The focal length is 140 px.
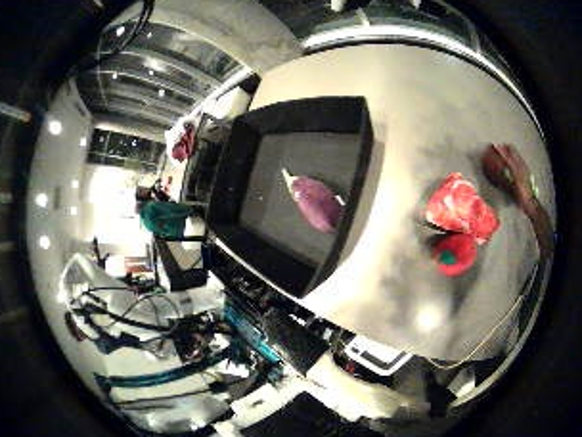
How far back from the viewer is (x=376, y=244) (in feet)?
0.932

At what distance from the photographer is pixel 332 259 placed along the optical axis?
10.00 inches

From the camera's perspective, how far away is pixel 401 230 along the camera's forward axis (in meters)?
0.256

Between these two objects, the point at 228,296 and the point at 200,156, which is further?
the point at 200,156

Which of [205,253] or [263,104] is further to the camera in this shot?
[205,253]

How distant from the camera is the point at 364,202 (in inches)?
11.95

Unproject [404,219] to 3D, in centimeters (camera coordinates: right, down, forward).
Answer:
(23.8, 0.3, 25.2)

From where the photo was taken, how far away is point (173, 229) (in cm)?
174.0

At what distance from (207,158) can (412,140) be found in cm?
277.8

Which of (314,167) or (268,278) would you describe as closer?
(268,278)

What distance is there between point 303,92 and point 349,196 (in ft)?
1.532

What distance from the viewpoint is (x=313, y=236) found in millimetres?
363

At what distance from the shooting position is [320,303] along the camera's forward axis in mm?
345

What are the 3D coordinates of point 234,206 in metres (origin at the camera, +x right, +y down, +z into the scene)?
(-0.206, -0.045, 0.504)

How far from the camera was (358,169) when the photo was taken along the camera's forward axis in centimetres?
20.6

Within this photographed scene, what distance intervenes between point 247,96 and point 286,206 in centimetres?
203.4

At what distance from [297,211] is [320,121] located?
0.241 meters
